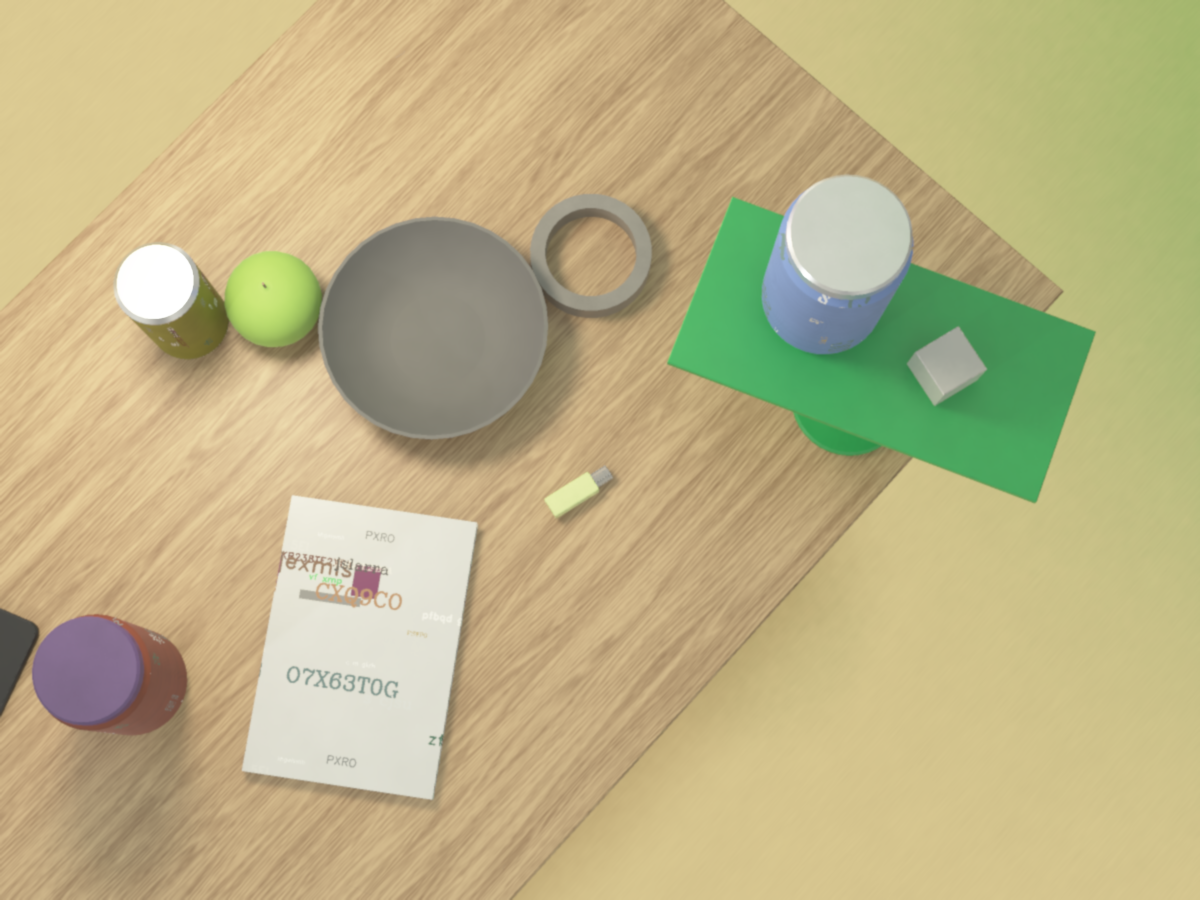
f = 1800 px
### Compared to the jar at (836,263), how much farther from the lens is the book at (361,647) (m)? Digits only.
0.28

### How far off is the bowl at (433,327) from whoever took this picture (m)? Digits only.
1.50

### Tell me the distance from the camera to the plug at (577,491). Report lengths in m. Digits only.
1.46

### how far point (846,246) from the bowl at (433,327)
Report lengths in m. Digits only.
0.45

### If you measured straight from point (689,288) to the book at (361,647) with a ruler, what would you get (m)? Digits only.
0.40

